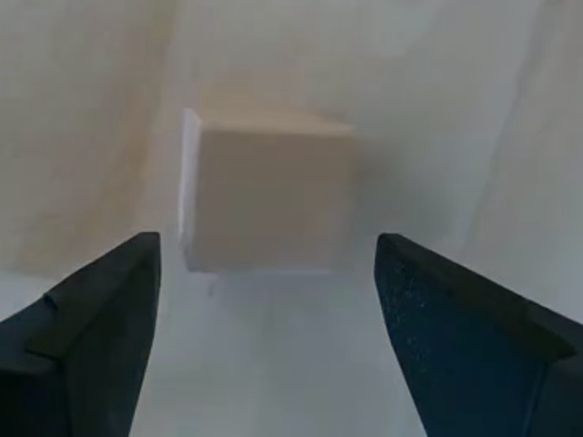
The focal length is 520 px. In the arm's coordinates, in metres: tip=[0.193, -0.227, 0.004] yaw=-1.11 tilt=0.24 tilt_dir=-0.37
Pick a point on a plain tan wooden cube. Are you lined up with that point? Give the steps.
Plain tan wooden cube: pixel (266, 189)
Where the gripper would land: (267, 246)
Offset right in the image: about 0.000 m
Offset up in the image: about 0.013 m
Image right, in the arm's axes = (cos(yaw), sin(yaw)) = (cos(-1.11), sin(-1.11)) = (0.445, -0.896)
Image up, in the arm's axes = (-sin(yaw), cos(yaw)) = (0.896, 0.445)
Move = offset right * image right + offset up * image up = 0.000 * (0.445, -0.896) + 0.013 * (0.896, 0.445) = (0.012, 0.006) m
New position = tip + move = (0.193, -0.227) + (0.012, 0.006) = (0.205, -0.221) m
Distance to move = sqrt(0.012^2 + 0.006^2) = 0.013 m
Lined up (within 0.02 m)? 0.013 < 0.02, so yes
